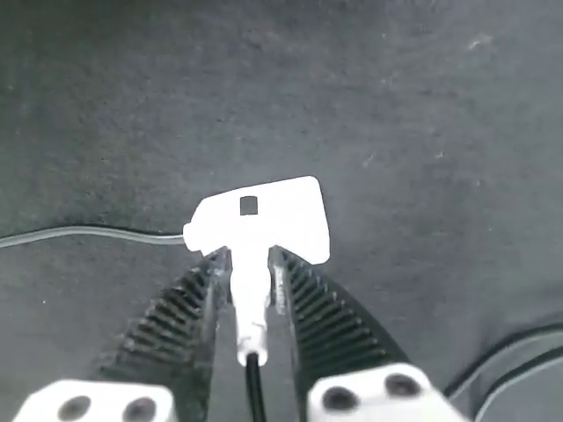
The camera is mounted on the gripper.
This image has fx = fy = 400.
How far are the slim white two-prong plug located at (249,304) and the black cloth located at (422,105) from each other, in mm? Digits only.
96
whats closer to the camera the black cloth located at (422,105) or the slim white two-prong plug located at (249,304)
slim white two-prong plug
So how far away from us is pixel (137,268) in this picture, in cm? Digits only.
18.5
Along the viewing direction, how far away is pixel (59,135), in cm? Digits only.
15.7
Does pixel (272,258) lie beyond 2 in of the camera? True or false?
true
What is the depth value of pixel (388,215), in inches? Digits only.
6.7
